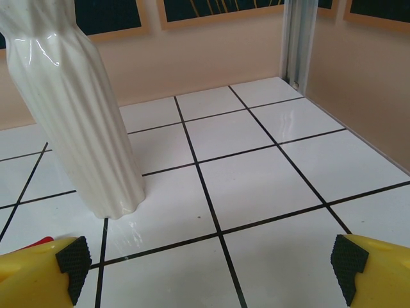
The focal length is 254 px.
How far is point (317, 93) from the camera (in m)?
0.446
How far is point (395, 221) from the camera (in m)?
0.207
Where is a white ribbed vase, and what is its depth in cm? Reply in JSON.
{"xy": [76, 109], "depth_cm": 17.3}
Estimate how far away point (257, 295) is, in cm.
17.4
